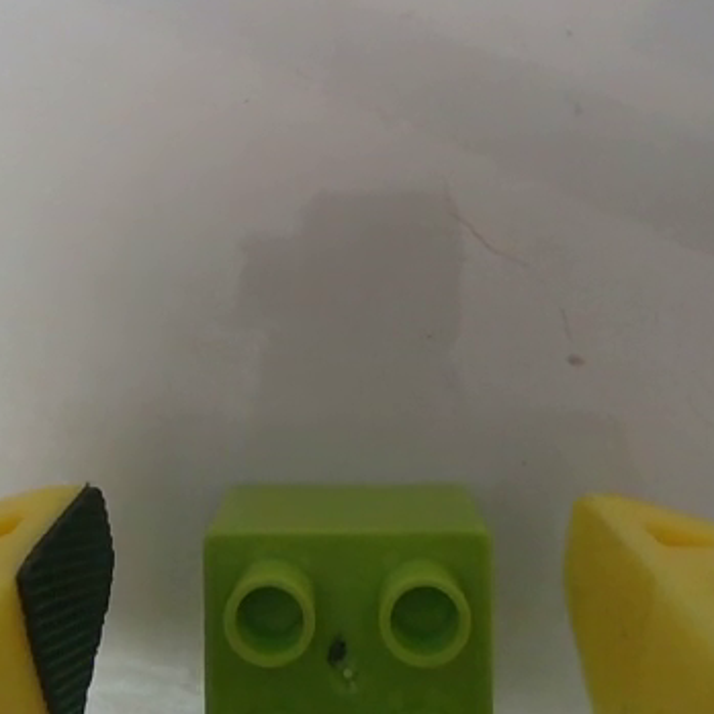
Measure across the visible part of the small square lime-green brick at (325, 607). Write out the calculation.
True size ≈ 3.1 cm
Endpoints: (203, 607), (492, 607)
Size in pixels = 492 - 203 = 289 px
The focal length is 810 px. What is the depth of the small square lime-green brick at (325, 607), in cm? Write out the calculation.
Depth = focal length × true size / size in pixels = 810 × 3.1 / 289 = 8.7 cm
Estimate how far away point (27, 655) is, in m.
0.072
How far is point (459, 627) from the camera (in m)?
0.083
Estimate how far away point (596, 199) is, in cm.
10.6
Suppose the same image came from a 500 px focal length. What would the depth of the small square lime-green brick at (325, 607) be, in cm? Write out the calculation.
Depth = focal length × true size / size in pixels = 500 × 3.1 / 289 = 5.4 cm
